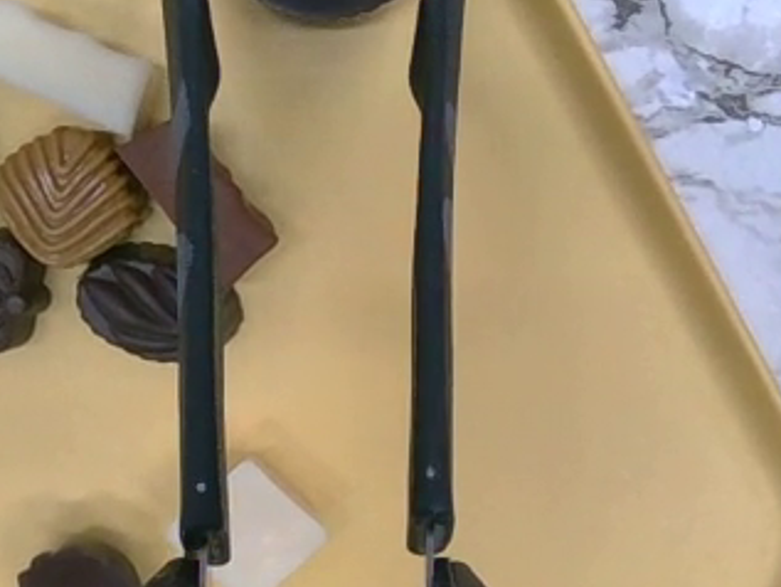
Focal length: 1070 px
Query: width of the chocolate? A rough figure will do.
Result: 1 in
Query: What's the camera depth reading for the yellow tray? A rough figure will do.
Result: 10 in
Query: How far from the camera would you say the chocolate is? A rough figure will do.
Result: 9 in
Query: The yellow tray at [597, 410] from the chocolate at [55, 201], distance? A rough figure will do.
Result: 5 in
